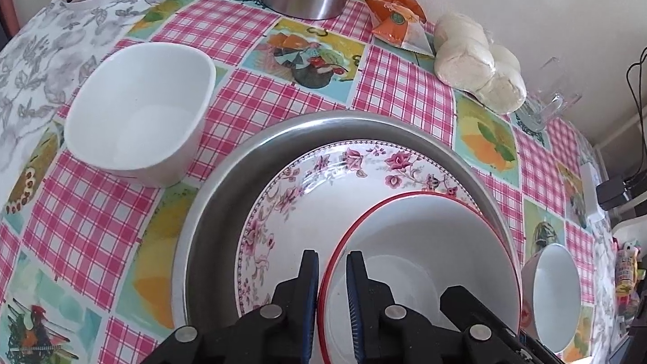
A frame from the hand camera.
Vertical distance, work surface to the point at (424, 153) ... 5.3 cm
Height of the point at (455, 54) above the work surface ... 4.9 cm
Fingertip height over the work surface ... 7.0 cm
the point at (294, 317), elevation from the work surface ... 11.2 cm
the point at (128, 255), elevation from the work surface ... 0.0 cm
